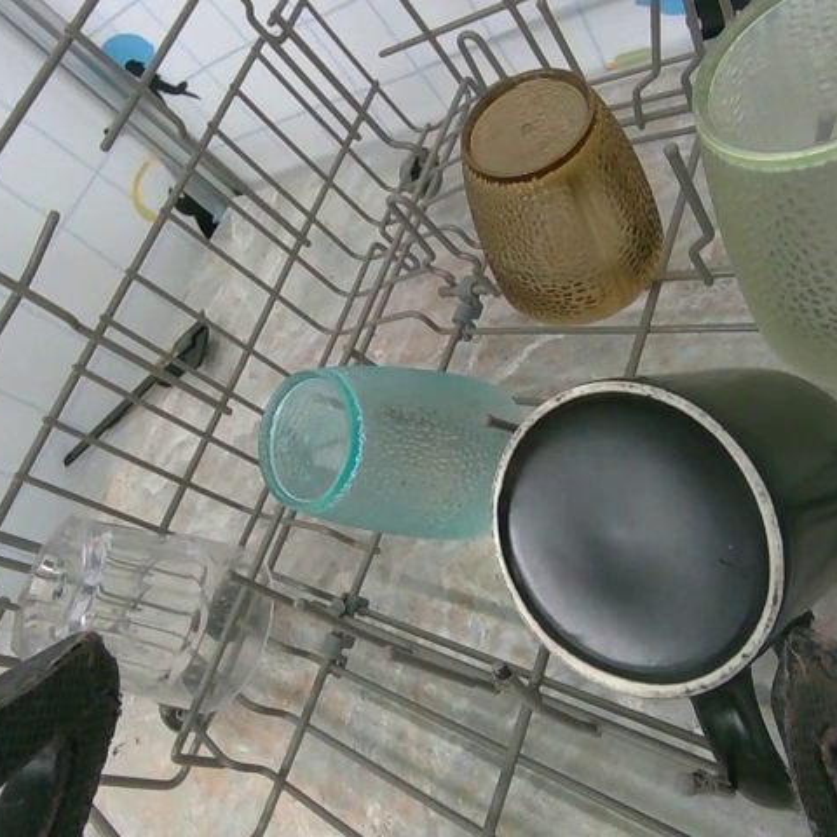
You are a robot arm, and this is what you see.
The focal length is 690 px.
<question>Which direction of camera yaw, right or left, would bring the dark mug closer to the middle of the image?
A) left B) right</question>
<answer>B</answer>
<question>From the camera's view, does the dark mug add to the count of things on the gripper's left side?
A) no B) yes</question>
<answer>A</answer>
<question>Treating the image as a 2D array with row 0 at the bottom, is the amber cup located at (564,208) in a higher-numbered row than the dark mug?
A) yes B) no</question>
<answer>A</answer>
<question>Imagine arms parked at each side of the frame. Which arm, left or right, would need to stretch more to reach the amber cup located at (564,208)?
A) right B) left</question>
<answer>B</answer>
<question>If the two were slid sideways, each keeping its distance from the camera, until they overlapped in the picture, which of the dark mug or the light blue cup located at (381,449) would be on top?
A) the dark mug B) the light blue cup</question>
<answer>A</answer>
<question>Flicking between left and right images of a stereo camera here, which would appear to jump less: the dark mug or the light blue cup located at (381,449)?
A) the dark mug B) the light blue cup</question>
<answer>B</answer>
